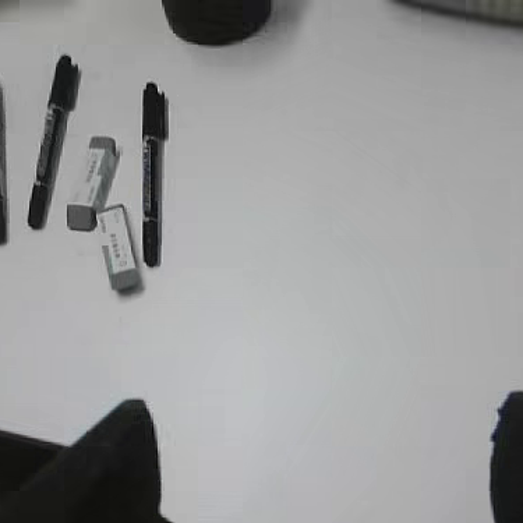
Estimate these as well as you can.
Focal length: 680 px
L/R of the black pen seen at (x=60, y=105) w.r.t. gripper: left
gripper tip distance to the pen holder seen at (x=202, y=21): 41.0 cm
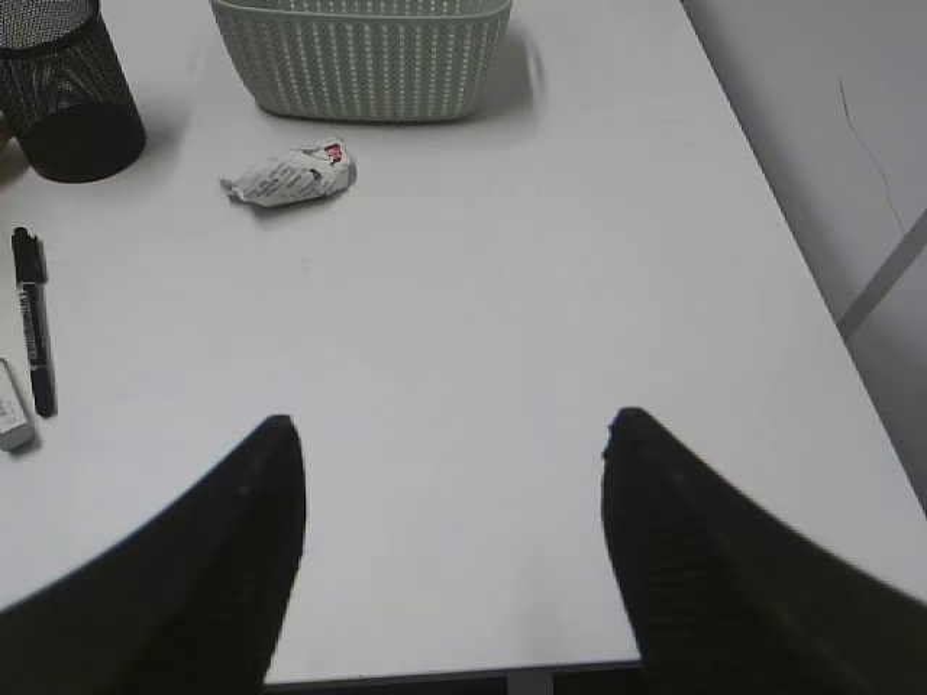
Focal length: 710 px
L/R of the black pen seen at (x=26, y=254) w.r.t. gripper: left
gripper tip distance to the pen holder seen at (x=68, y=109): 42.1 cm
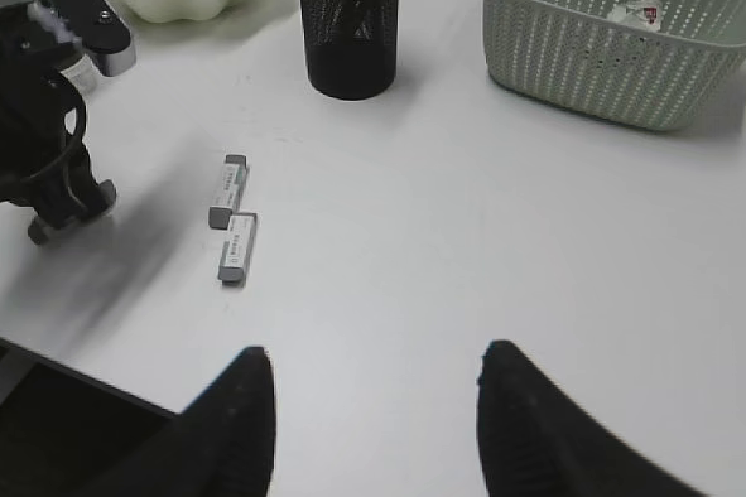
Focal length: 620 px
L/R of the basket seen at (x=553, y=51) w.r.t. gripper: right
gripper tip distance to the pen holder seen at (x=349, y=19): 39.5 cm
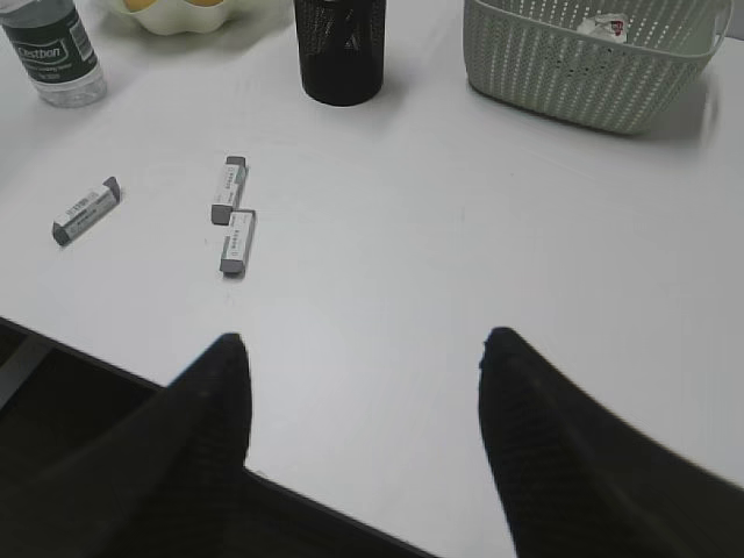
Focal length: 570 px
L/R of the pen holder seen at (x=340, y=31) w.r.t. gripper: left
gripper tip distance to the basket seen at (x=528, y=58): 40.8 cm
